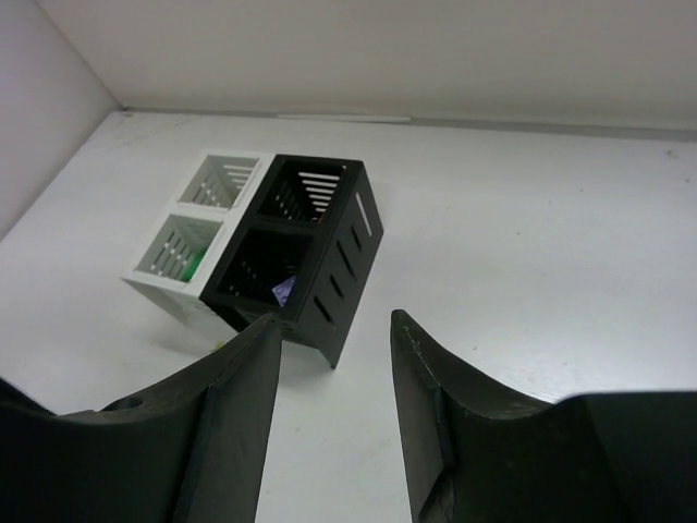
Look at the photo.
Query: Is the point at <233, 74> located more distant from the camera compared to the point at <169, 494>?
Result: Yep.
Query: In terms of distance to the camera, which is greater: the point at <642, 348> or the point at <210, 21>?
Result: The point at <210, 21>.
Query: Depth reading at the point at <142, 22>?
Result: 697 mm.
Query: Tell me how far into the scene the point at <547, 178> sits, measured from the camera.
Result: 540 mm.
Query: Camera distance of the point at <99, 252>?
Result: 665 mm.
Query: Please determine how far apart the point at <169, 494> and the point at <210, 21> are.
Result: 734 mm.
